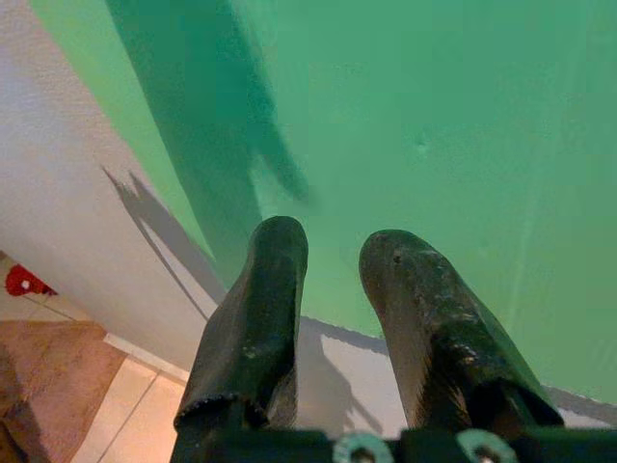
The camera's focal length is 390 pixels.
Question: Please estimate how far the surface at 524,280 lies from the surface at 523,311. Give it in centimetres.
Answer: roughly 1.9 cm

Question: Quick one: depth of the surface at 54,406 (centimetres)?
Answer: Roughly 87.6 cm.

Question: Give me the depth of the surface at 524,280. Give it in centimetres.
Answer: That's 13.9 cm.

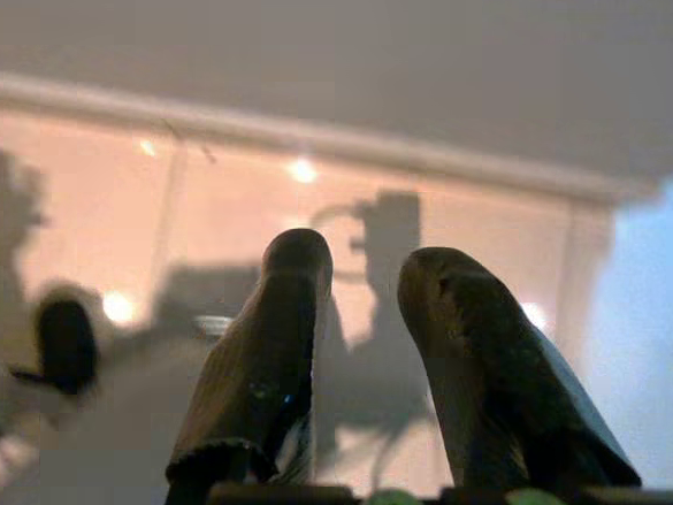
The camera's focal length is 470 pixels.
Question: Please estimate how far the surface at 165,252 lies from the surface at 538,498. Give it in centimetres.
Answer: roughly 64.1 cm

Question: Quick one: depth of the surface at 584,311 (centimetres)?
Answer: Roughly 68.0 cm.

Question: Give me the depth of the surface at 165,102. Give it in centimetres.
Answer: That's 56.5 cm.

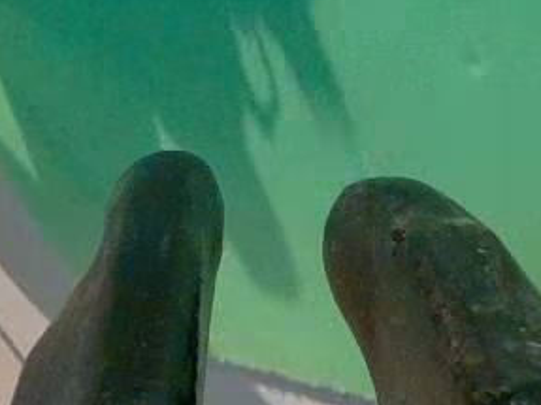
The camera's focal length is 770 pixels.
Question: Please estimate how far the surface at 317,164 lies from the surface at 240,72. Give it in centimetres.
Answer: roughly 2.9 cm

Question: Quick one: depth of the surface at 538,36 (centimetres)?
Answer: Roughly 12.9 cm.

Question: Give me the depth of the surface at 317,164. Give it in centimetres.
Answer: That's 17.7 cm.

